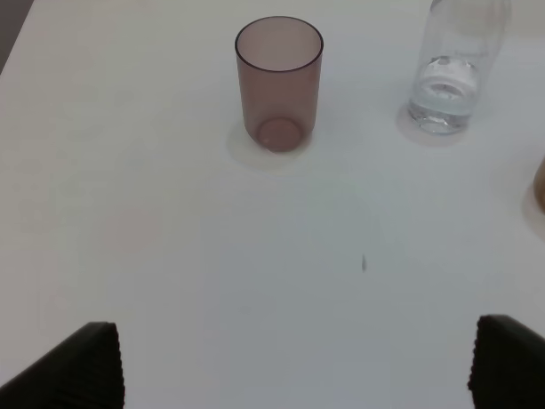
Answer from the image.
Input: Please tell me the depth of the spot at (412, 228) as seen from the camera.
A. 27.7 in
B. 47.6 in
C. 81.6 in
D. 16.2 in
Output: D.
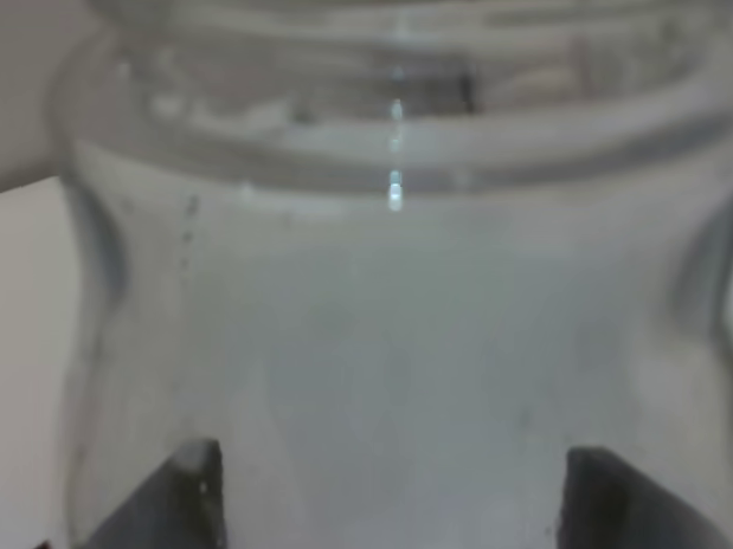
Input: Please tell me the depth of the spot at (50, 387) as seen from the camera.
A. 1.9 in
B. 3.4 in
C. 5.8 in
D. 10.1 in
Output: D.
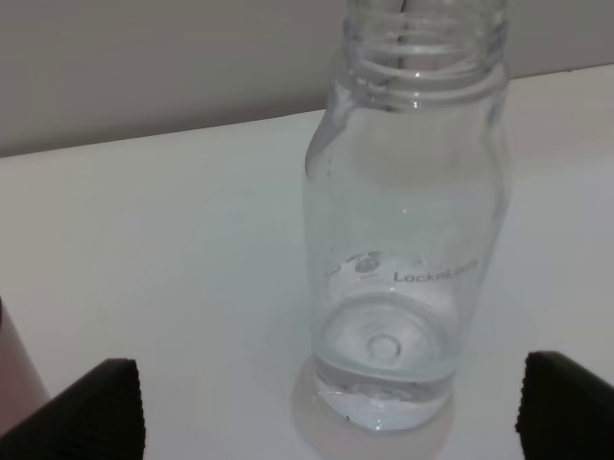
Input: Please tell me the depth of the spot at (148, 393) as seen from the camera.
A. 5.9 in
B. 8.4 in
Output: B.
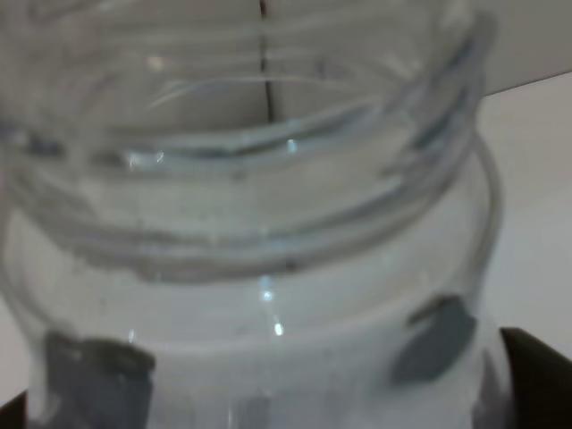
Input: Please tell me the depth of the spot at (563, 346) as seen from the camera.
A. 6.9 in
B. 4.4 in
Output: A.
